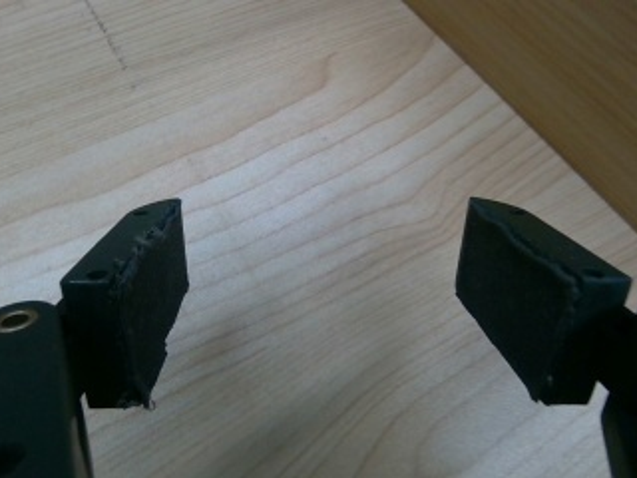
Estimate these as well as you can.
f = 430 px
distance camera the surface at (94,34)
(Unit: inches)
About 6.3 inches from the camera.
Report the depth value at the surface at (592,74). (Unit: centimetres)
Around 13.1 centimetres.
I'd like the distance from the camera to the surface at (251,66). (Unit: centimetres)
Estimated at 15.9 centimetres.
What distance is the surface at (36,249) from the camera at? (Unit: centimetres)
Approximately 12.1 centimetres.
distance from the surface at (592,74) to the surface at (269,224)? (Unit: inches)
Somewhere around 4.1 inches.
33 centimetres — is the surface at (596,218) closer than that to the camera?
yep
